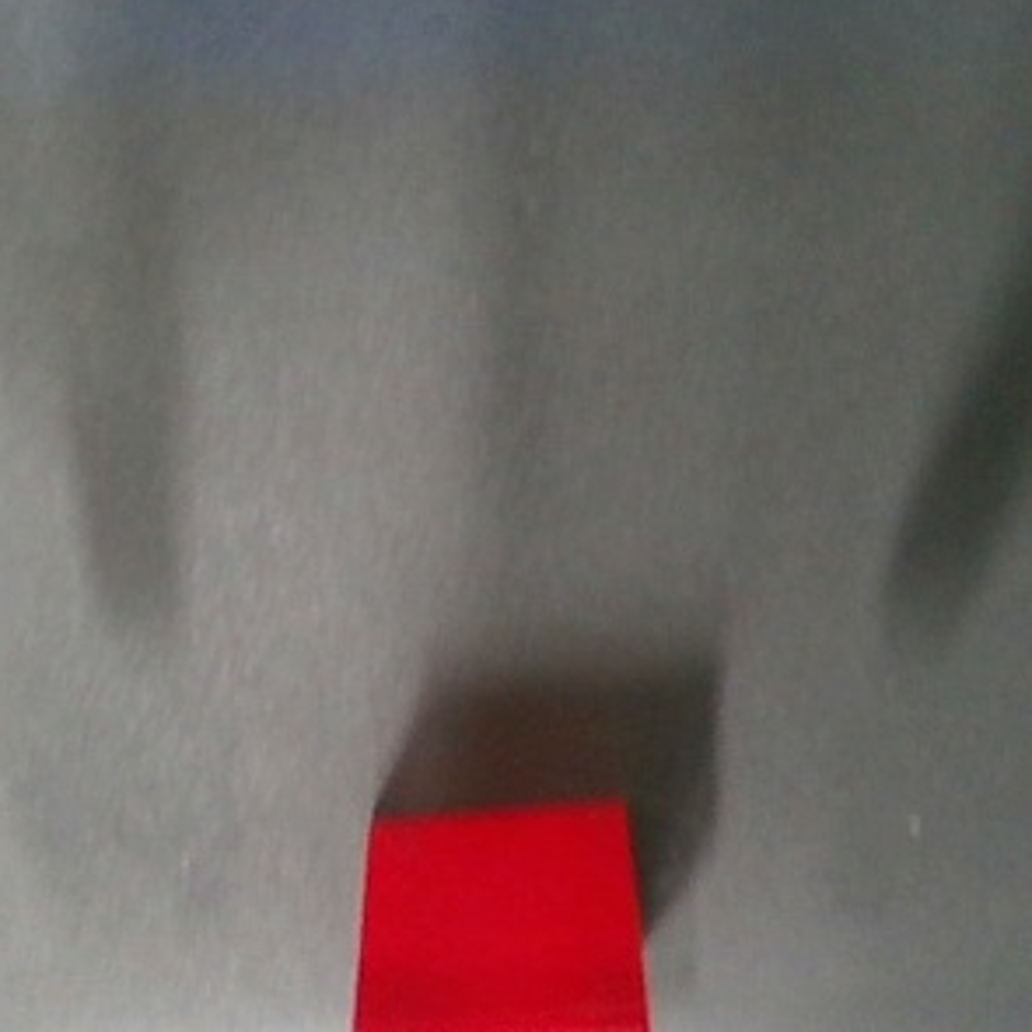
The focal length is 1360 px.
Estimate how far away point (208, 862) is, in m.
0.190
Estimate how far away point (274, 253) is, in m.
0.136
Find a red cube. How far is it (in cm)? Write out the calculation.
Pixel: (512, 991)
Edge pixels: (359, 1009), (645, 989)
Span in pixels = √((645 − 359)² + (1009 − 989)²) = 287 px
True span ≈ 3.4 cm
Distance = focal length × true span / span in pixels = 1360 × 3.4 / 287 = 16.1 cm
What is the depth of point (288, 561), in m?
0.159
